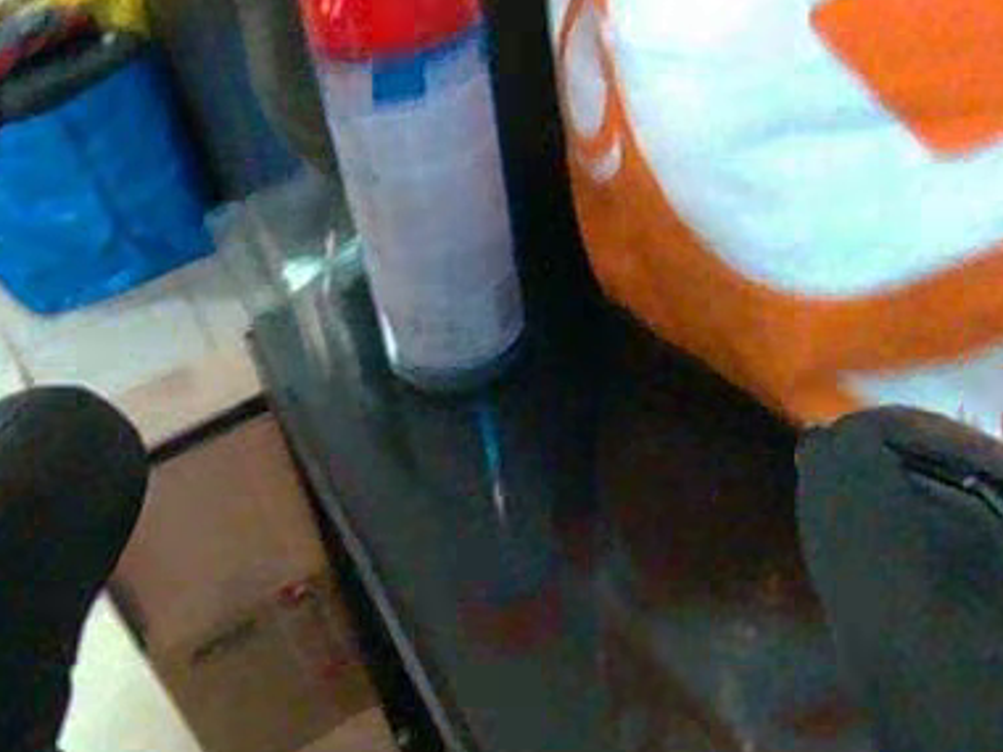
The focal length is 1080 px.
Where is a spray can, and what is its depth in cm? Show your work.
Location: (407, 106)
Edges: (327, 128), (493, 95)
Size in the image = sqrt((493 - 327)**2 + (128 - 95)**2) = 169 px
True size ~ 5.7 cm
Depth = focal length * true size / size in the image = 1080 * 5.7 / 169 = 36.4 cm
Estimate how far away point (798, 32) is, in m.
0.265
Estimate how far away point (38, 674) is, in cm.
7.8
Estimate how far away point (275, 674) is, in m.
0.829
